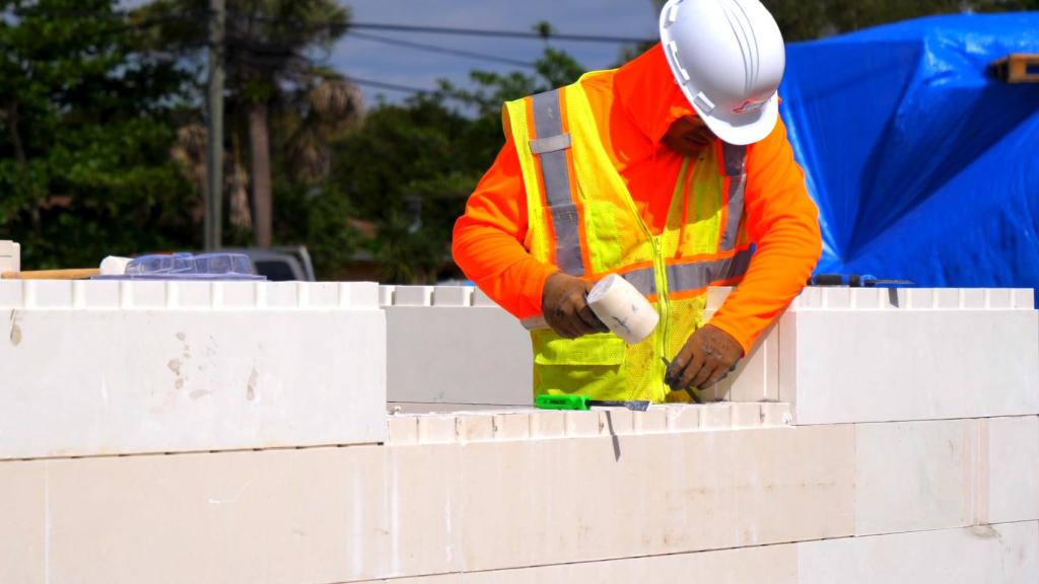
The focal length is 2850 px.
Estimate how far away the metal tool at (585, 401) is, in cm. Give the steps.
Edges: (534, 401), (650, 404)
Physical size across the view ≈ 30.6 cm
Size in pixels = √((650 - 534)² + (404 - 401)²) = 116 px
Distance from the camera = focal length · physical size / size in pixels = 2850 · 30.6 / 116 = 751.8 cm
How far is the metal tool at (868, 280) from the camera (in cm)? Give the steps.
Edges: (809, 280), (914, 282)
Physical size across the view ≈ 37.0 cm
Size in pixels = √((914 - 809)² + (282 - 280)²) = 105 px
Distance from the camera = focal length · physical size / size in pixels = 2850 · 37.0 / 105 = 1004.3 cm
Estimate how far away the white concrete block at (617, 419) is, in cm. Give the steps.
Edges: (600, 413), (633, 414)
Physical size across the view ≈ 8.4 cm
Size in pixels = √((633 - 600)² + (414 - 413)²) = 33 px
Distance from the camera = focal length · physical size / size in pixels = 2850 · 8.4 / 33 = 725.5 cm
